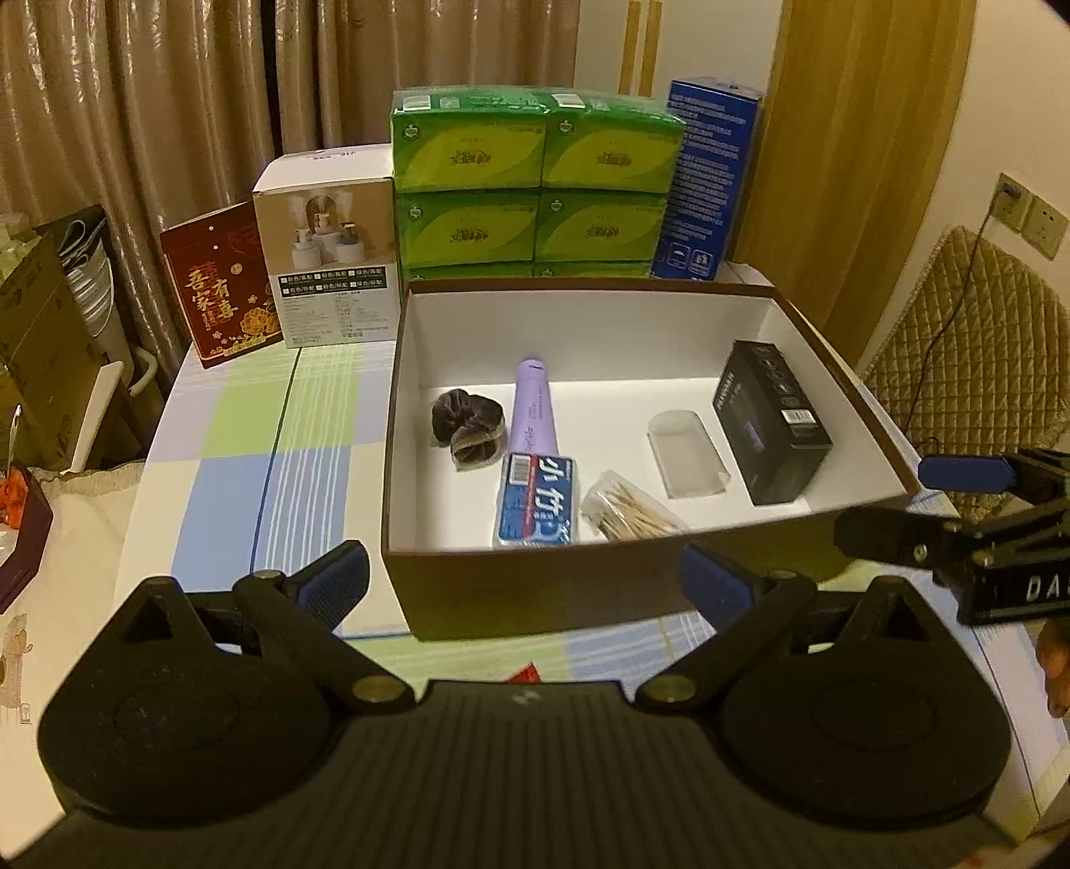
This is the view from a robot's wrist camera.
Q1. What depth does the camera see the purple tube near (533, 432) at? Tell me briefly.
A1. The depth is 40.7 centimetres.

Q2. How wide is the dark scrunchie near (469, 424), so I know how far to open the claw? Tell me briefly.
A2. Just about 5.8 centimetres.

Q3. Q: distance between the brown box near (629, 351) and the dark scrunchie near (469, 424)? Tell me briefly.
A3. Best guess: 17.1 centimetres.

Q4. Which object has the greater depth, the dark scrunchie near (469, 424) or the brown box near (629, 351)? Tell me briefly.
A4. That would be the brown box.

